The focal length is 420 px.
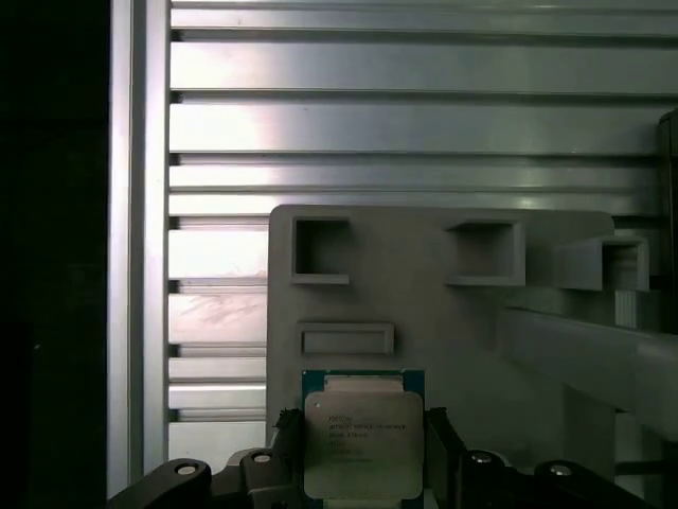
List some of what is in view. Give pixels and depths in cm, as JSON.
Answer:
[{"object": "cpu", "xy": [362, 437], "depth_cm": 14.9}]

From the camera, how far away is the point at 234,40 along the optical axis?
26.7 centimetres

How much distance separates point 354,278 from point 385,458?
12.5cm

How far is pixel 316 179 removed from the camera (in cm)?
26.6

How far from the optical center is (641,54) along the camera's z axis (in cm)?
27.2

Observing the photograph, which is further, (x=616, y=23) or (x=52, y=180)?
(x=52, y=180)

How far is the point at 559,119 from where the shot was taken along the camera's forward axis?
0.885 feet

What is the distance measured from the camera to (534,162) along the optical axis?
0.270 meters

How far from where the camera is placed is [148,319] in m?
0.259

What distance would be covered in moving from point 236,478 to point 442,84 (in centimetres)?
25.0

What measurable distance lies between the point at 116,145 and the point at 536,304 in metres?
0.281

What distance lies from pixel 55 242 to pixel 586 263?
1.216 m

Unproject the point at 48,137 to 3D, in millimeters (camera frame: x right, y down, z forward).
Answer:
(-752, -319, 1078)

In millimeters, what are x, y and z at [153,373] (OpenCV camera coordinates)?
(-114, 70, 258)

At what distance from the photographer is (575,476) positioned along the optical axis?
4.04 inches

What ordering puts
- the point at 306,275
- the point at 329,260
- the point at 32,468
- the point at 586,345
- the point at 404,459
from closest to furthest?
the point at 404,459
the point at 586,345
the point at 306,275
the point at 329,260
the point at 32,468

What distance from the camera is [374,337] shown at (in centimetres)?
24.5

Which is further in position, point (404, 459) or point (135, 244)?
point (135, 244)
